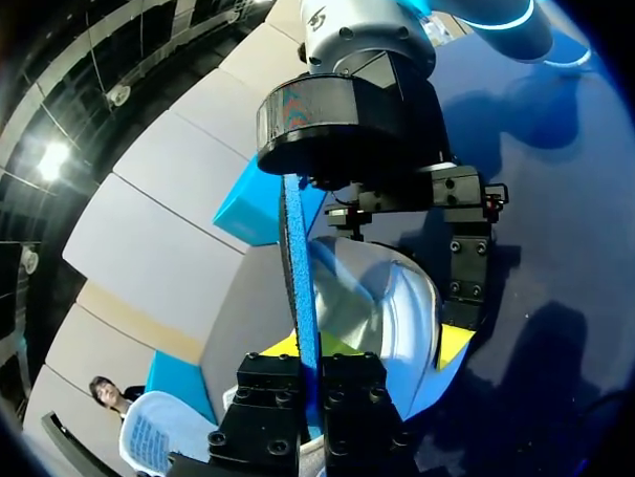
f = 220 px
1. Could you estimate how far the shoe at (x=393, y=305) is from the camera?
[a] 199 millimeters
[b] 287 millimeters
[c] 96 millimeters
[d] 139 millimeters
c
2. Check: the surface at (x=443, y=368) nearer than 75 millimeters to camera?
[a] No
[b] Yes
a
3. Please tell me the depth of the blue insole at (x=298, y=274) as seen from the camera.
[a] 88 millimeters
[b] 178 millimeters
a
4. Estimate the distance from the camera to the surface at (x=248, y=173).
[a] 1373 millimeters
[b] 631 millimeters
b
5. Tell me the distance between the blue insole at (x=298, y=274) and the shoe at (x=393, y=305).
[a] 85 millimeters
[b] 47 millimeters
[c] 151 millimeters
b
6. Can you measure the surface at (x=248, y=173) to the surface at (x=390, y=331)?
[a] 638 millimeters
[b] 236 millimeters
[c] 1047 millimeters
[d] 388 millimeters
a
